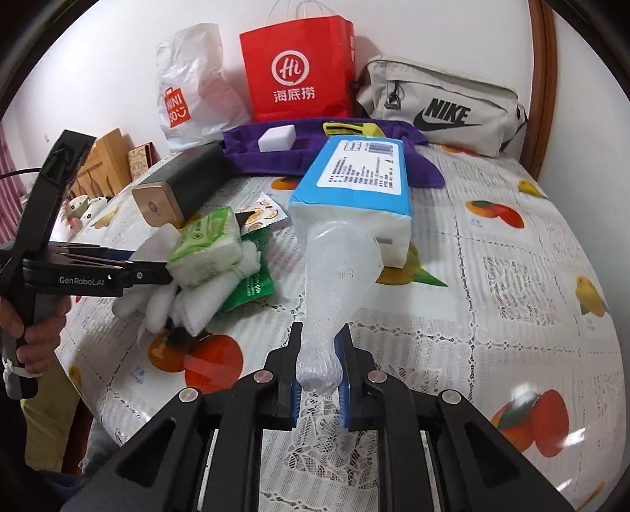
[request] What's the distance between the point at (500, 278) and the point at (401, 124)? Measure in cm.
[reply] Around 34.7 centimetres, point to point.
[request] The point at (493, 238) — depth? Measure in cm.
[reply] Roughly 20.5 centimetres from the viewpoint.
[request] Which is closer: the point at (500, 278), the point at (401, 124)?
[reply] The point at (500, 278) is the nearer one.
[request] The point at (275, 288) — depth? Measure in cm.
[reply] The camera is 18.4 centimetres from the point at (275, 288).
